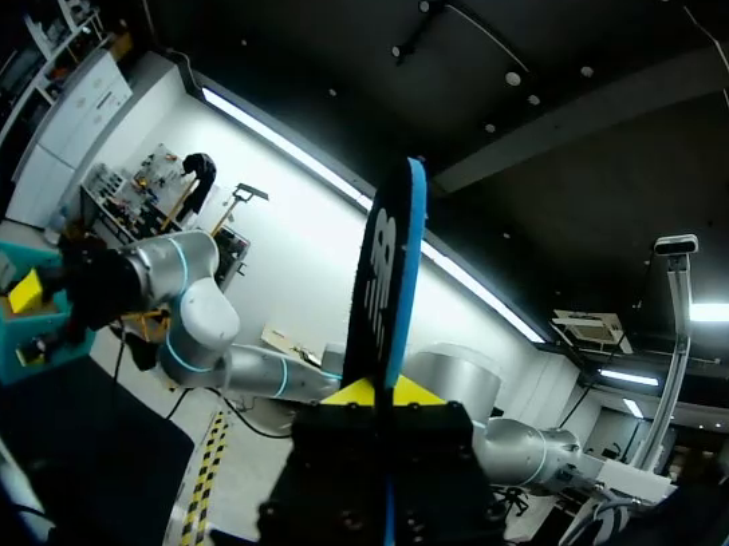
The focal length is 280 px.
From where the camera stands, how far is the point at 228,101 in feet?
8.259

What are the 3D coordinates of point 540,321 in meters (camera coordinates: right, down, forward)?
(2.820, 0.788, 3.859)

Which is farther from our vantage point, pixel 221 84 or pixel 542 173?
pixel 221 84

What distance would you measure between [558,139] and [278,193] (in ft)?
9.390

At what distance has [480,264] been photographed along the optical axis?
3.520 metres

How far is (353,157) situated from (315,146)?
47.6 centimetres

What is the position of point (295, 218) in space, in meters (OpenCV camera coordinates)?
(-0.790, -0.618, 3.123)

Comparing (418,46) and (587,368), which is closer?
(418,46)

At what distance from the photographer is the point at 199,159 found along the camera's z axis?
2.134m

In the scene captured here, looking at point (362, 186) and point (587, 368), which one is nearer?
point (362, 186)

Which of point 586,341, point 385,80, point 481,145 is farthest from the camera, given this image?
point 586,341

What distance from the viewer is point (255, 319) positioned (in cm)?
293.3

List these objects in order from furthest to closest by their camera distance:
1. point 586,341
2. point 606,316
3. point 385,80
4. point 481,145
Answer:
point 586,341
point 606,316
point 385,80
point 481,145

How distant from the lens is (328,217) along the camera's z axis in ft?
10.622

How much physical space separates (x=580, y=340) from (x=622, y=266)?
5.595ft

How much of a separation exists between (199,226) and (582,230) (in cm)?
429.4

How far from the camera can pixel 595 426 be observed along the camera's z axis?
4626mm

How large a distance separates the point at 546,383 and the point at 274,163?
561.4 cm

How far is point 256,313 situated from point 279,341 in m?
0.493

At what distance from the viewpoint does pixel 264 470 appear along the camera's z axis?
160.1 centimetres

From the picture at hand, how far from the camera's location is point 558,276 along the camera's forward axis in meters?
3.554

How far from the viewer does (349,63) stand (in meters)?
2.243

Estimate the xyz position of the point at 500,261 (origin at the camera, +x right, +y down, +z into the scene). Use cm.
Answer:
(188.5, -16.2, 360.8)
